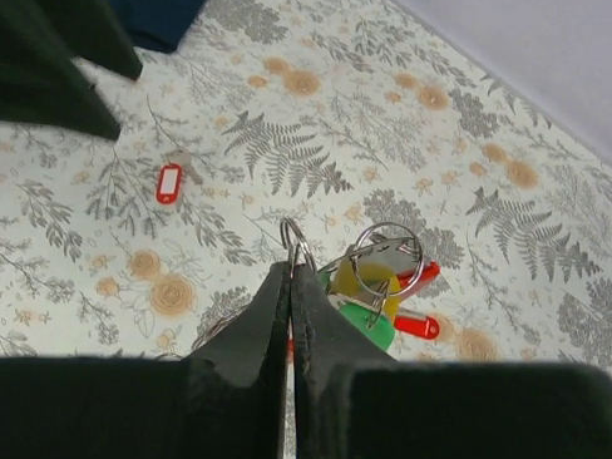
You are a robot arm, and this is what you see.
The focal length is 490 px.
Which sits in front relative to the camera, the spot at pixel column 159, row 255 or the spot at pixel column 443, row 138?
Answer:
spot at pixel column 159, row 255
how far away is the spot at pixel column 205, row 263 from the camera in this shot
Give it in cm.
Answer:
46.6
depth from camera for the spot at pixel column 315, row 231
Give it in cm.
Answer:
50.4
Please give distance of the spot at pixel column 374, row 203 from the spot at pixel column 159, row 255. Give it in cm.
Answer:
23.0
If you stretched a string from the spot at pixel column 205, row 263 straight to the spot at pixel column 284, row 25, how long would it be (cm)?
Answer:
37.0
